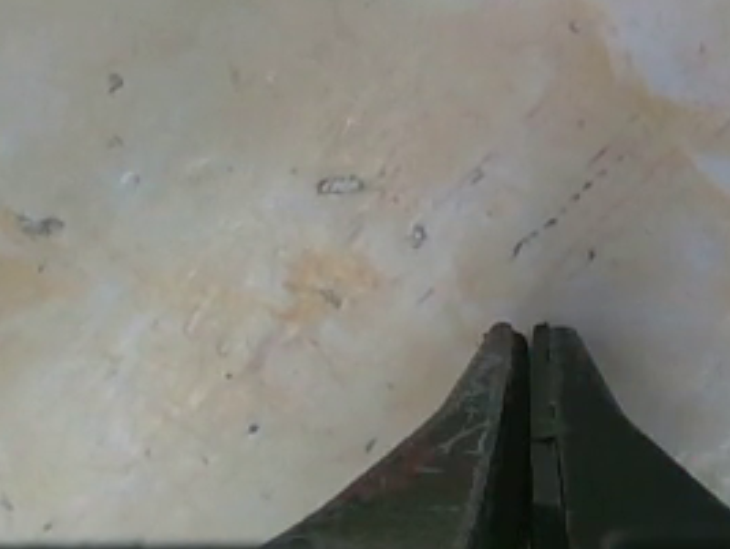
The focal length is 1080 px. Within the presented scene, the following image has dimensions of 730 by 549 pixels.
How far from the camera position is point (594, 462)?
9.3 centimetres

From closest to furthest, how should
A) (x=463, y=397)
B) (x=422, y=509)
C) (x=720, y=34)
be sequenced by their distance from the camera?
(x=422, y=509)
(x=463, y=397)
(x=720, y=34)

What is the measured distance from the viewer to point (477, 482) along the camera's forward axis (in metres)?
0.091

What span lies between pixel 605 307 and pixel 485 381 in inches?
1.57

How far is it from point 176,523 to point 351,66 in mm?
70

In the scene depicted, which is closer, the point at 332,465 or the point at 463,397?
the point at 463,397

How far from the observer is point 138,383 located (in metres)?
0.162

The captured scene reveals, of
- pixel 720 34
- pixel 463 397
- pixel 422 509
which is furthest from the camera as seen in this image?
pixel 720 34

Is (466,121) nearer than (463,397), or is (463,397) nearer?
(463,397)

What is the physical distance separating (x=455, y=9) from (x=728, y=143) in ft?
0.143

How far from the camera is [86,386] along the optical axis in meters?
0.163

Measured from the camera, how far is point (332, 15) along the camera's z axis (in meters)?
0.154

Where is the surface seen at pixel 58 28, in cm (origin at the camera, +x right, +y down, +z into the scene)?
(-4.3, -3.5, 16.0)

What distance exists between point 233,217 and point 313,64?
24 mm

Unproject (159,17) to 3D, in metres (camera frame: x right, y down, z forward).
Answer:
(-0.028, -0.037, 0.157)

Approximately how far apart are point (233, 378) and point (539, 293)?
1.78 inches

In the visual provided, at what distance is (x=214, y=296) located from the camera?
0.159 m

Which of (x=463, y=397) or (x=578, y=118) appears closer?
(x=463, y=397)

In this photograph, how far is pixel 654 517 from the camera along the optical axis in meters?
0.081

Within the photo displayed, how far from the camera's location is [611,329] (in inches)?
5.96

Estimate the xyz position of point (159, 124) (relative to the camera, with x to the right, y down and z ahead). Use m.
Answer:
(-0.028, -0.022, 0.159)

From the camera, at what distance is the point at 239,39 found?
156 mm

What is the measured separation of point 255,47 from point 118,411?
5.5 centimetres
